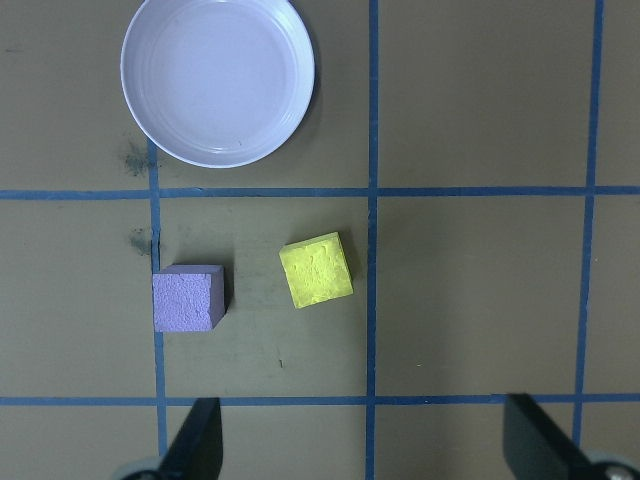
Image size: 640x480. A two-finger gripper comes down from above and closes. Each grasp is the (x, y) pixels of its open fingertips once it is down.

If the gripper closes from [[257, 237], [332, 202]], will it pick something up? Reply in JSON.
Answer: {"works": false, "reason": "misses"}

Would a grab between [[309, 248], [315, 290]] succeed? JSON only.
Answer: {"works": false, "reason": "too_narrow"}

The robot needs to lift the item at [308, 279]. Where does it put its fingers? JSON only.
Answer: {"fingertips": [[280, 278], [354, 255]]}

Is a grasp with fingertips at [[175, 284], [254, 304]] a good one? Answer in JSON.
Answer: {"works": false, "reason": "finger_hits_object"}

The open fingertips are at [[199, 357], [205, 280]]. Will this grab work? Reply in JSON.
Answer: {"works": false, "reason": "finger_hits_object"}

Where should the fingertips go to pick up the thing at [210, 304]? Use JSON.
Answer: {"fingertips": [[152, 299], [232, 282]]}

